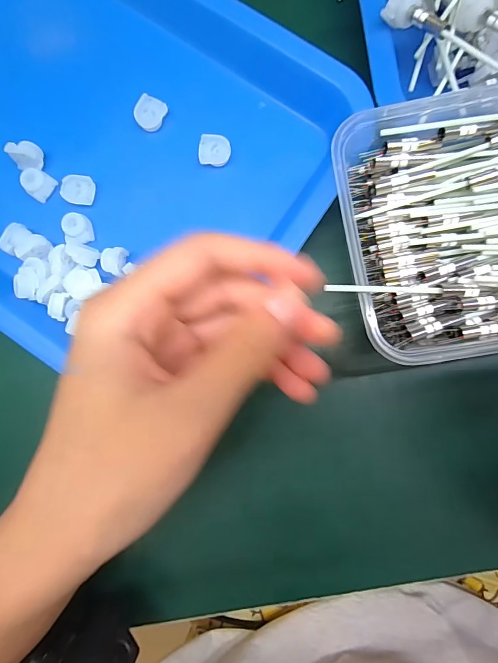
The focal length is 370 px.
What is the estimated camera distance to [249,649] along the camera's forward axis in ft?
1.01

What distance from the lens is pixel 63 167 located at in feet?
0.75

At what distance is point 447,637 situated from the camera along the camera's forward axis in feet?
1.08

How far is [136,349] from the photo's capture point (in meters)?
0.12

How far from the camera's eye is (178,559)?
21.8 cm

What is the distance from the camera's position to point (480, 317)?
0.566 ft

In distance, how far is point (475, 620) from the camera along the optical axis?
1.157ft

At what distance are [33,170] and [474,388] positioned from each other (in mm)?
294

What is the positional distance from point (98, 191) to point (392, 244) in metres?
0.17

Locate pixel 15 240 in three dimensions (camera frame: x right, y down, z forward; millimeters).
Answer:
(-136, -53, 215)

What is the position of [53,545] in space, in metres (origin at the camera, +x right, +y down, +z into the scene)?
(-0.057, 0.062, 0.107)

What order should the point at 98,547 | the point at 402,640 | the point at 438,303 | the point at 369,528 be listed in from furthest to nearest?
the point at 402,640 > the point at 369,528 > the point at 438,303 > the point at 98,547

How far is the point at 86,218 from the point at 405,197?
180 mm

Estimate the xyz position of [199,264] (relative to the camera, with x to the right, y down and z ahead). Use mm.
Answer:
(-17, -23, 126)

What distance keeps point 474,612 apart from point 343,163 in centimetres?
43.5

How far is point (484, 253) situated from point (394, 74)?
0.357 feet

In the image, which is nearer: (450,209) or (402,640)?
(450,209)

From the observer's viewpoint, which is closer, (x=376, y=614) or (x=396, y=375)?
(x=396, y=375)

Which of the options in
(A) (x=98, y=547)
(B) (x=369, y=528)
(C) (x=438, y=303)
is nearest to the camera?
(A) (x=98, y=547)

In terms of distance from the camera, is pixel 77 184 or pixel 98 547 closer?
pixel 98 547

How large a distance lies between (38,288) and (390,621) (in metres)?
0.40

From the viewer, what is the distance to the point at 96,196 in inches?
8.87

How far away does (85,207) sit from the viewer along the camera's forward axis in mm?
223
